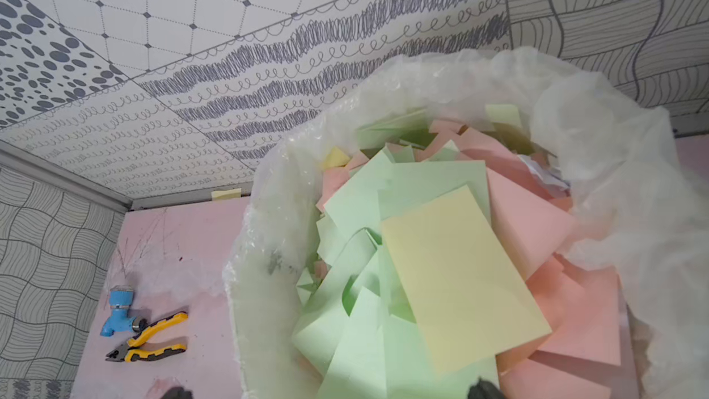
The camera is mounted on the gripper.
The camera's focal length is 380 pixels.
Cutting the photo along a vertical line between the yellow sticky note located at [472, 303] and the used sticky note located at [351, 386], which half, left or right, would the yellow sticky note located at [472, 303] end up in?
right
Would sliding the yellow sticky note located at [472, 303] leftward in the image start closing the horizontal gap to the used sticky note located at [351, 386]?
yes
